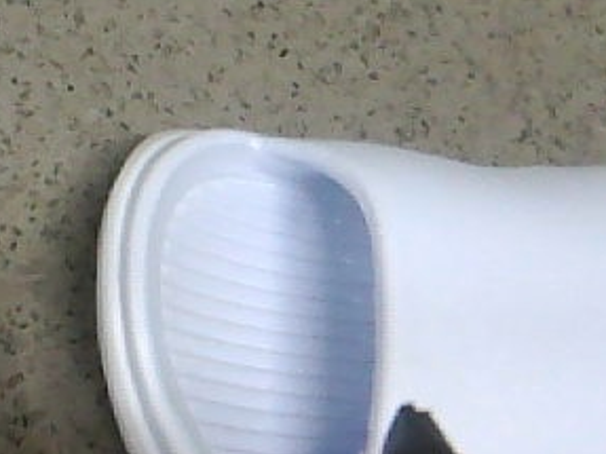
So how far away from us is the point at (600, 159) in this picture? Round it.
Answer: The camera is 30 cm from the point at (600, 159).
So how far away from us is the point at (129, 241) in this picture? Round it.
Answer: The camera is 18 cm from the point at (129, 241).
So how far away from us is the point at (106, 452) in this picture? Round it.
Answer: The camera is 20 cm from the point at (106, 452).
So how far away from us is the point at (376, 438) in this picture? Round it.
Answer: The camera is 19 cm from the point at (376, 438).
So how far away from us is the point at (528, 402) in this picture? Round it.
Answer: The camera is 20 cm from the point at (528, 402).
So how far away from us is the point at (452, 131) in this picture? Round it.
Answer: The camera is 27 cm from the point at (452, 131).
